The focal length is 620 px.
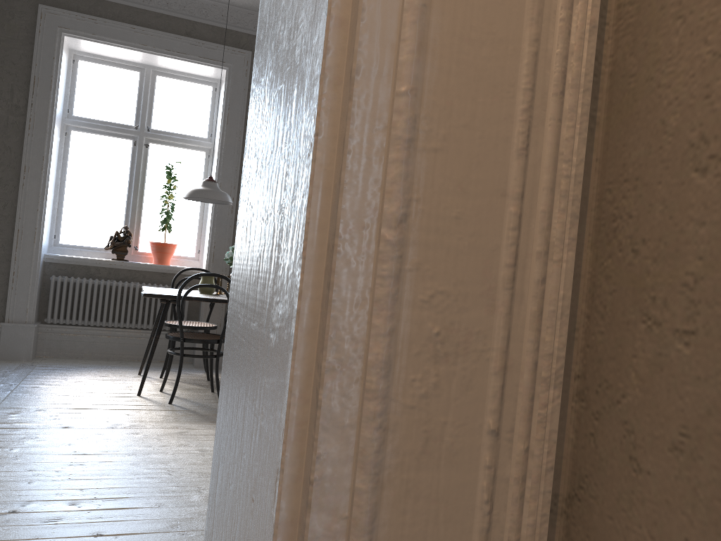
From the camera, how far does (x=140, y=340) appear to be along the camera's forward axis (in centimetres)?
576

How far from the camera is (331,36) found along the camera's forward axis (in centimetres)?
45

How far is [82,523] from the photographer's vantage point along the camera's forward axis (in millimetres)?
2287

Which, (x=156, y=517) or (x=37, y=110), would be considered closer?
(x=156, y=517)

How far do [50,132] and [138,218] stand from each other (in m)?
1.06

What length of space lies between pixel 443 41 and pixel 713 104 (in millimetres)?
194

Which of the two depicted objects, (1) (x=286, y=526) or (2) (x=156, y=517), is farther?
(2) (x=156, y=517)

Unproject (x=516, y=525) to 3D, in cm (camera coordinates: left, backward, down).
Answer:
(-10, -48, 20)

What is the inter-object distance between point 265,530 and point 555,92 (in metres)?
0.40

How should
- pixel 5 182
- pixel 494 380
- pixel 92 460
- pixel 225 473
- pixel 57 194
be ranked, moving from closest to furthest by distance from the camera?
pixel 494 380, pixel 225 473, pixel 92 460, pixel 5 182, pixel 57 194

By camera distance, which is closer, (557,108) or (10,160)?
(557,108)

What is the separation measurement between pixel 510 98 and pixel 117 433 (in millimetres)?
3515

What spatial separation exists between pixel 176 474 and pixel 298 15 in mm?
2779

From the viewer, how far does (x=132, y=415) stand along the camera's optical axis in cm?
383

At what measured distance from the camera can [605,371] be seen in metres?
0.51

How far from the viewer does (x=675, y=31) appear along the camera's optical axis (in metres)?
0.47

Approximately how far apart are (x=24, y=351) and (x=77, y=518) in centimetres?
345

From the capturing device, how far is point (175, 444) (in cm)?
335

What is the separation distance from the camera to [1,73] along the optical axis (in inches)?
202

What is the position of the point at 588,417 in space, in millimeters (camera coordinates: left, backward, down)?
(-168, -522, 123)

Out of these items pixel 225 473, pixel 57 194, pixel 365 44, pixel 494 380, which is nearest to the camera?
pixel 365 44

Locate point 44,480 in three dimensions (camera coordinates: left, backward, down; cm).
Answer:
(147, -267, 90)

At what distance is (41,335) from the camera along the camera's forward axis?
547 centimetres
